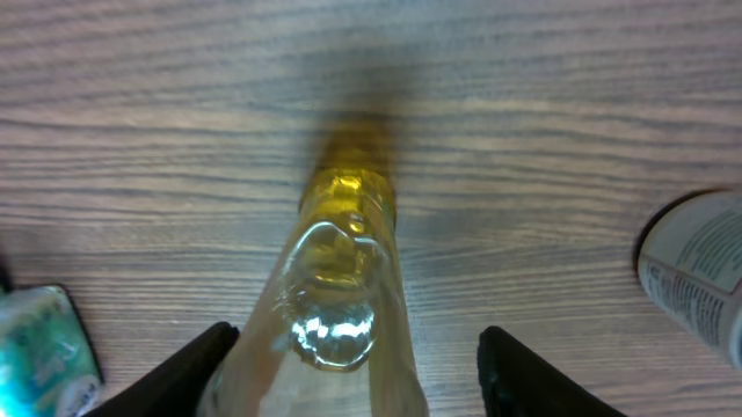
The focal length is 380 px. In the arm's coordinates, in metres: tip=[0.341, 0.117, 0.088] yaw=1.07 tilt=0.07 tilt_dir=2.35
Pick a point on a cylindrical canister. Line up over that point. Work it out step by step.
Cylindrical canister: pixel (689, 244)
Spot straight below the gripper: (364, 209)
Gap right in the picture ≈ 0.140 m
Gap up in the picture ≈ -0.006 m
Picture right, in the arm's axes = (cos(yaw), sin(yaw)) = (cos(1.07), sin(1.07)) = (0.480, 0.877)
Picture up, in the arm's axes = (-sin(yaw), cos(yaw)) = (-0.877, 0.480)
Move = gap right * picture right + gap up * picture up = 0.140 * (0.480, 0.877) + (-0.006) * (-0.877, 0.480) = (0.072, 0.120) m
New position = tip + move = (0.341, 0.117) + (0.072, 0.120) = (0.413, 0.237) m
Distance to move = sqrt(0.072^2 + 0.120^2) = 0.140 m
Lined up to begin with (within 0.02 m)? 0.140 >= 0.02, so no
